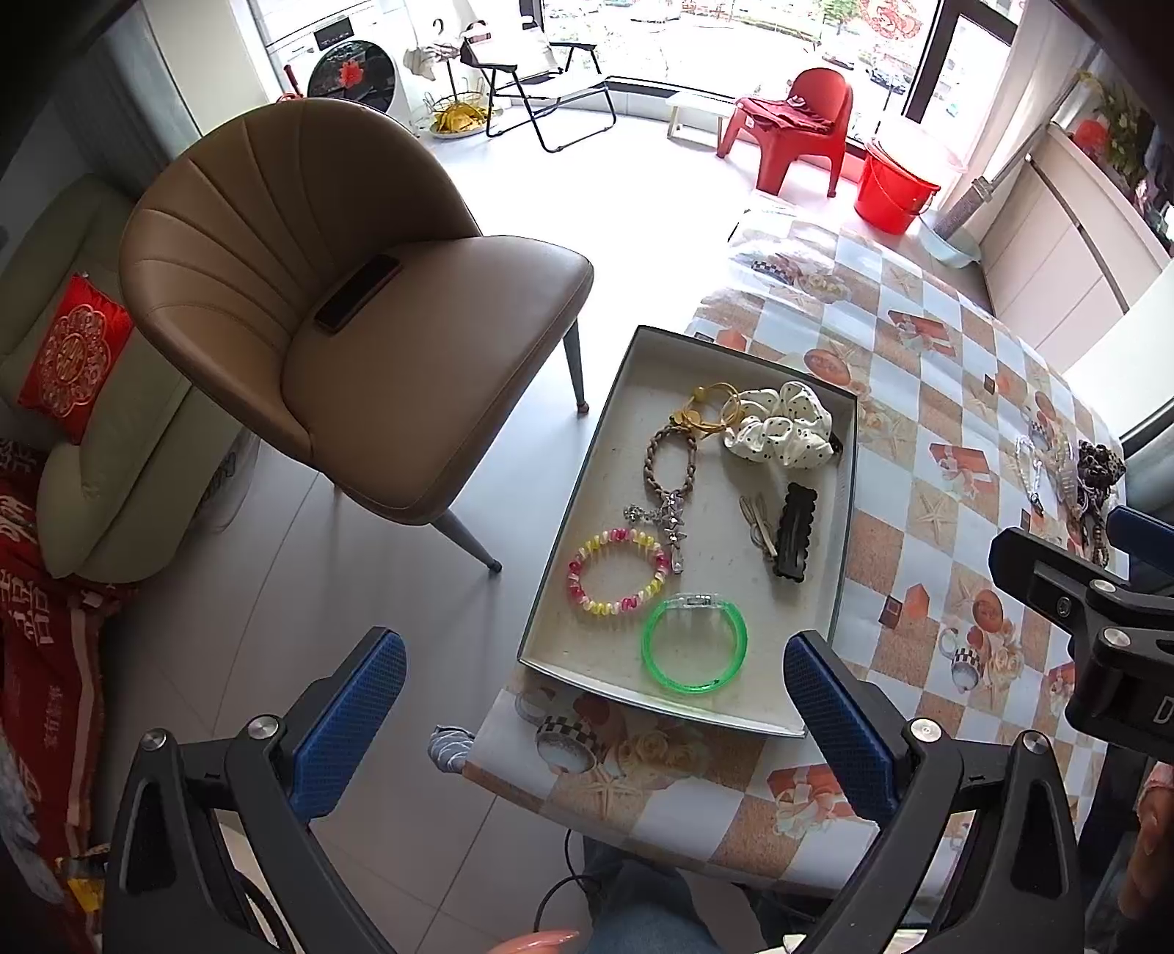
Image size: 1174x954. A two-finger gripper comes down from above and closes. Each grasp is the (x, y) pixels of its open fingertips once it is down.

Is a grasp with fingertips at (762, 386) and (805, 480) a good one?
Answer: Yes

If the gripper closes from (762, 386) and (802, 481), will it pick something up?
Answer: Yes

